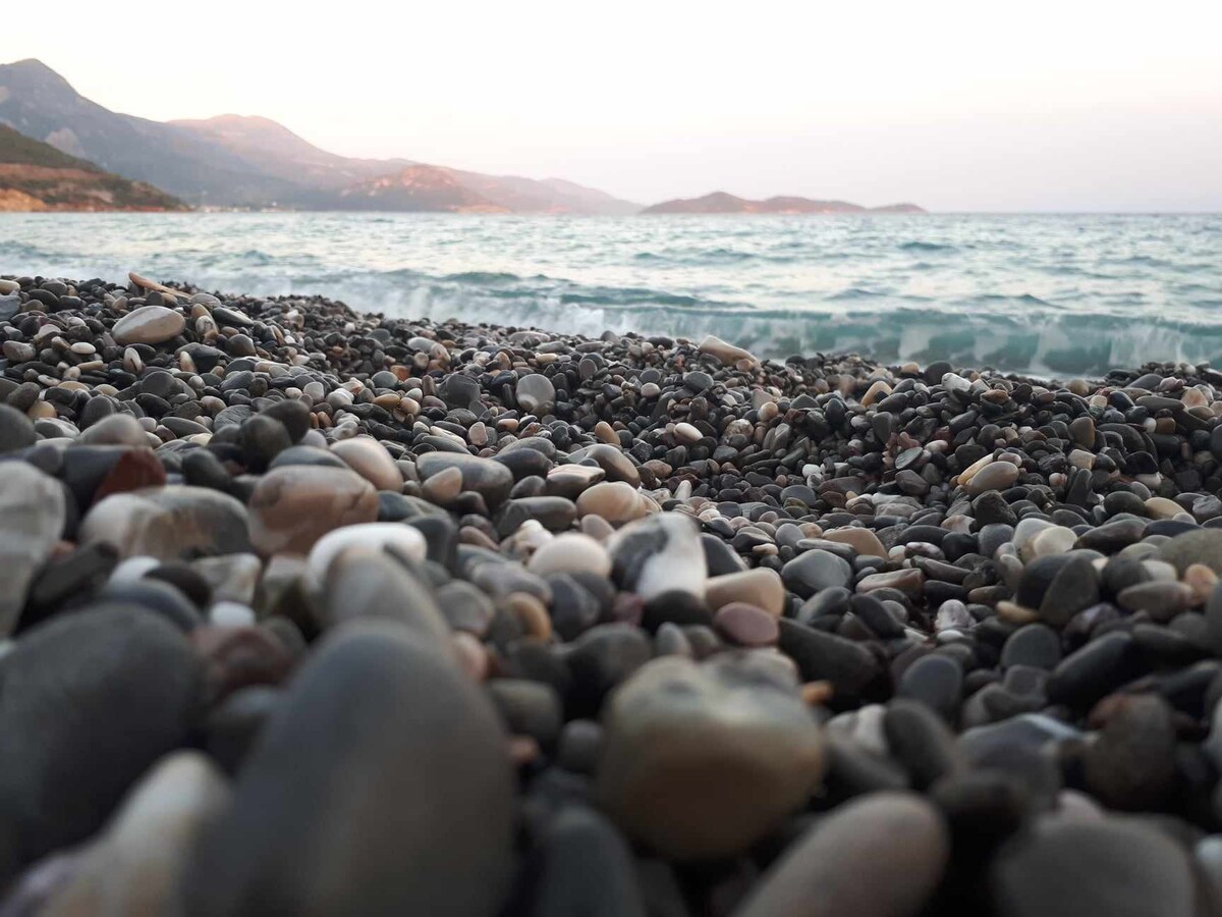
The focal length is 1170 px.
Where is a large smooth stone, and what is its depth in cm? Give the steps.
Position in the image: (705, 756)
Opposite edges: (598, 775), (820, 736)
Span in the image = √((820 − 598)² + (775 − 736)²) = 225 px
True span ≈ 4.5 cm
Depth = focal length × true span / span in the image = 1170 × 4.5 / 225 = 23.4 cm
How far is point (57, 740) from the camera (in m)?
0.229
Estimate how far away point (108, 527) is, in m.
0.320
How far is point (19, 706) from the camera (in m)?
0.233
